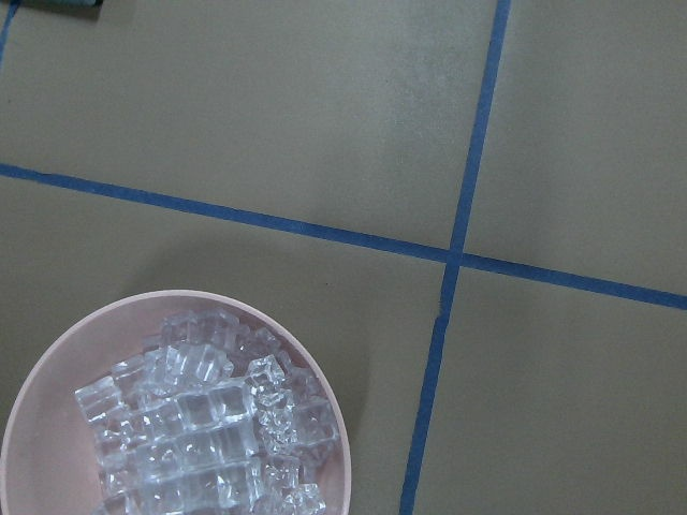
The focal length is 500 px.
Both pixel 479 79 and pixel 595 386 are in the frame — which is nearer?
pixel 595 386

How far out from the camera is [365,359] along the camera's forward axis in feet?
1.210

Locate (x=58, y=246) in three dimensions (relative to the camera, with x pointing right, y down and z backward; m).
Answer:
(-0.229, -0.008, -0.397)

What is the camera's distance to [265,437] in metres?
0.316

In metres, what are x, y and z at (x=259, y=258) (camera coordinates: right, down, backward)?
(-0.066, 0.002, -0.383)

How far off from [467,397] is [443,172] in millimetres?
168

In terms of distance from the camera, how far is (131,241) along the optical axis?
1.288 feet

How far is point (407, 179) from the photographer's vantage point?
37.9 centimetres

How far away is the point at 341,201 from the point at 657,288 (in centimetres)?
23.8

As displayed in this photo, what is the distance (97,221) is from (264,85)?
0.173 m

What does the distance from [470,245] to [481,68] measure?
0.454 feet

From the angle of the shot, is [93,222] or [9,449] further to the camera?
[93,222]

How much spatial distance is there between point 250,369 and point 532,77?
11.77 inches

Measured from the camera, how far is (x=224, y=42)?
40.3cm

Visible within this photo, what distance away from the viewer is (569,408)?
354 millimetres

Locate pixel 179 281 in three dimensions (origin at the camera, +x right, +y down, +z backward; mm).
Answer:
(-128, 20, -386)

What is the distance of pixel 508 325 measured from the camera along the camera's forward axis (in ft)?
1.190

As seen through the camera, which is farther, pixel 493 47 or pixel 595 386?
pixel 493 47

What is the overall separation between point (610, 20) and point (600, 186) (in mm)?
130

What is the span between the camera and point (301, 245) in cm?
38.1

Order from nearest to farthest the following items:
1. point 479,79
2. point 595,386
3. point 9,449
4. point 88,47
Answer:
point 9,449
point 595,386
point 479,79
point 88,47

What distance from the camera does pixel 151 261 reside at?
39.0cm

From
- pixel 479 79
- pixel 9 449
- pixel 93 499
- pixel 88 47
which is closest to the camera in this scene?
pixel 9 449
